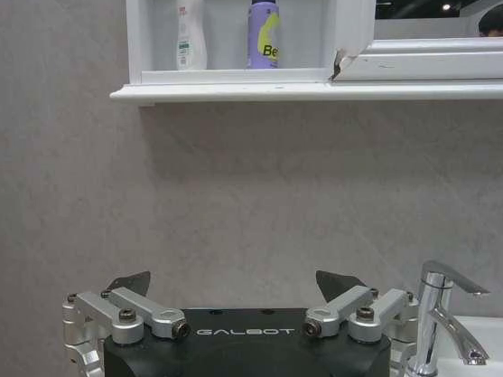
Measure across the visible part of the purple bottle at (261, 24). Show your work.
Actual span ≈ 4.2 cm
Edges: (248, 24), (278, 25)
Span in pixels = √((278 - 248)² + (25 - 24)²) = 30 px
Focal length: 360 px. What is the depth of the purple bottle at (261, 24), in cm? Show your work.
Depth = focal length × actual span / span in pixels = 360 × 4.2 / 30 = 50.4 cm
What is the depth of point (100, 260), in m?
0.671
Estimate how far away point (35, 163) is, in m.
0.645
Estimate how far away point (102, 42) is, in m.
0.594
